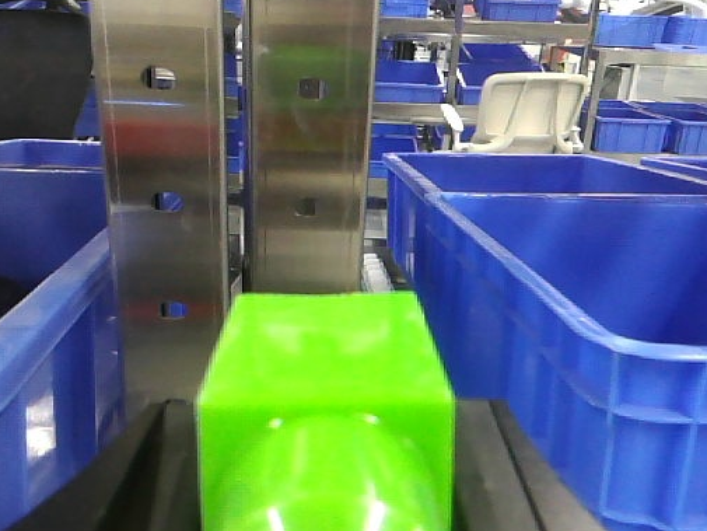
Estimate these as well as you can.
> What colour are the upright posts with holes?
The posts are silver.
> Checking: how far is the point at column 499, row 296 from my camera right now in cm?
43.4 cm
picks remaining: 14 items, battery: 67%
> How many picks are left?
14 items.
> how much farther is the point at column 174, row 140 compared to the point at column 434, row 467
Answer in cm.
16.4 cm
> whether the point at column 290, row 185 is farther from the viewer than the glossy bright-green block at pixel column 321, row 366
Yes
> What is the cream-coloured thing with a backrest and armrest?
A chair.
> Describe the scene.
A bright green, shiny object is at the bottom centre, close to the camera. Large blue bins stand on both sides, with metal posts with holes in them between the bins. Behind them are shelves holding more blue bins and a light-coloured chair.
